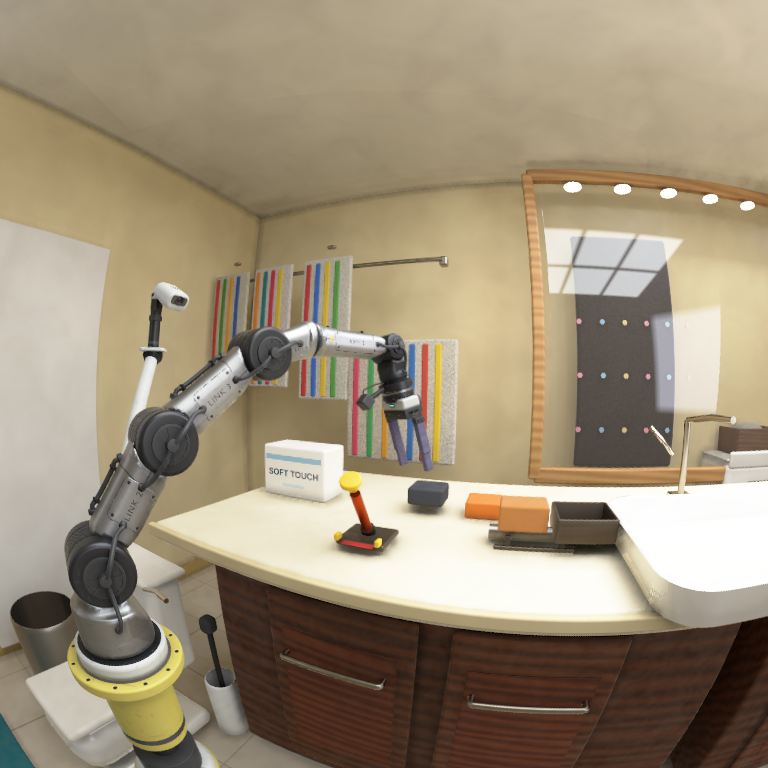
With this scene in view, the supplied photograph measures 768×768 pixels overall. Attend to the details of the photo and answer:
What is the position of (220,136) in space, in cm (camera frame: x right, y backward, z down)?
(-86.7, -154.4, -131.2)

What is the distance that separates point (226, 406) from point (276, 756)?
4.134ft

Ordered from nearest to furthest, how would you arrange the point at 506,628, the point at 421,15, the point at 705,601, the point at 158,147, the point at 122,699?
the point at 122,699 → the point at 705,601 → the point at 506,628 → the point at 421,15 → the point at 158,147

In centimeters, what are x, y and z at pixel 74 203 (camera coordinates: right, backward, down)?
(-149.9, -121.6, -87.4)

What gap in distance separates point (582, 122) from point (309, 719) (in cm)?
254.2

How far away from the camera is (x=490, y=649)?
22.44 inches

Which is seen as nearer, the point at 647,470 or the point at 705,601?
the point at 705,601

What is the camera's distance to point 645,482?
148.5cm

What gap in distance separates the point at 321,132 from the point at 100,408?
5.903ft

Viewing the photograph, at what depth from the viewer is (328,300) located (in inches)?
76.89

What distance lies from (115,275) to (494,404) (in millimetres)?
2192

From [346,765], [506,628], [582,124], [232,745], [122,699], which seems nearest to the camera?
[122,699]

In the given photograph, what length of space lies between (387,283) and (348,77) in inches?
50.34

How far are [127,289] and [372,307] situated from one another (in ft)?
4.809

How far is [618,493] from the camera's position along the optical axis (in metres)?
1.063

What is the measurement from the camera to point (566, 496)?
108.7 centimetres

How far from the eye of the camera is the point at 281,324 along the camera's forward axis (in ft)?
6.735

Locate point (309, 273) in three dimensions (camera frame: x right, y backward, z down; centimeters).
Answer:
(-41.5, -199.3, -61.6)

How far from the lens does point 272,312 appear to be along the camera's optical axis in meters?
2.077

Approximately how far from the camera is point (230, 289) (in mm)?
2193

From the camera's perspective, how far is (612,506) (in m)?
0.722

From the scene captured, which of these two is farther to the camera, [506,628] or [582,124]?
[582,124]

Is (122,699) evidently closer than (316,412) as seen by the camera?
Yes
